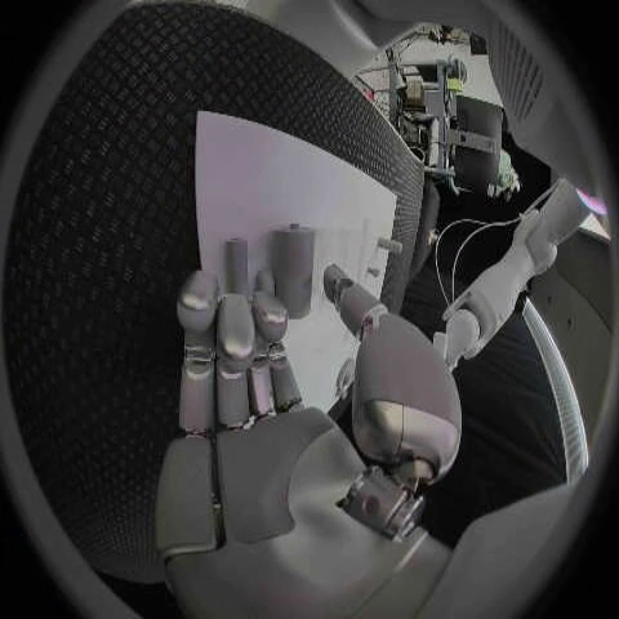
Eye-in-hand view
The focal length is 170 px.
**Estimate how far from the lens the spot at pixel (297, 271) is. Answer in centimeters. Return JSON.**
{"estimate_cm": 12.8}

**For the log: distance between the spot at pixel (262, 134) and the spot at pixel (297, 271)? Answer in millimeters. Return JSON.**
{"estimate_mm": 87}

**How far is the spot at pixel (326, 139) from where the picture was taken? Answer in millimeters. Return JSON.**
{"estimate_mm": 141}

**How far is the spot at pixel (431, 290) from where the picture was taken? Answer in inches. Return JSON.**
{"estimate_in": 75.0}

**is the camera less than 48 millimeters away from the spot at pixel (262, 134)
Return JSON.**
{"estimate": false}

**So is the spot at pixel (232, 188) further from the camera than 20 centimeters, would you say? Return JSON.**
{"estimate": false}

